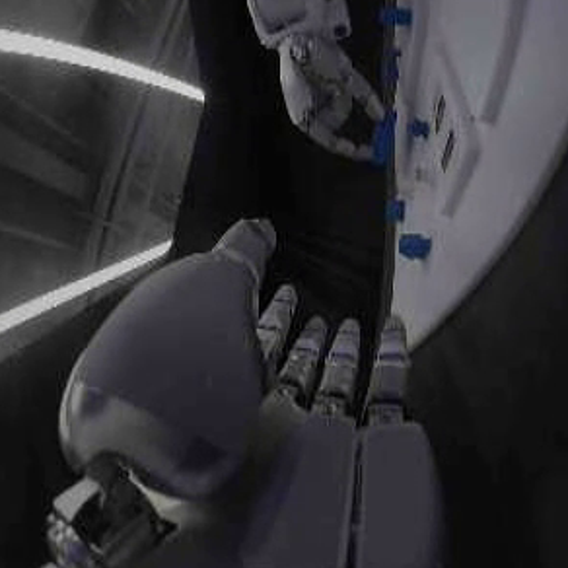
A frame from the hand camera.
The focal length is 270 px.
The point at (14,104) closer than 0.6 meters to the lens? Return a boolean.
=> false
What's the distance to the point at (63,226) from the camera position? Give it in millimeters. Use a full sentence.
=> The depth of the point at (63,226) is 1722 millimeters.
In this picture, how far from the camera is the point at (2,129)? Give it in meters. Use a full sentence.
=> Along the camera's viewing axis, the point at (2,129) is 1.021 meters out.
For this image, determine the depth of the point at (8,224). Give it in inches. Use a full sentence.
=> The point at (8,224) sits 49.7 inches from the camera.
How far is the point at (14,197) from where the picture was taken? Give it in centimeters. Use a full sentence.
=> Relative to the camera, the point at (14,197) sits at a depth of 125.4 centimeters.
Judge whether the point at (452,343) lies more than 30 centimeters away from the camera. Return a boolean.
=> false
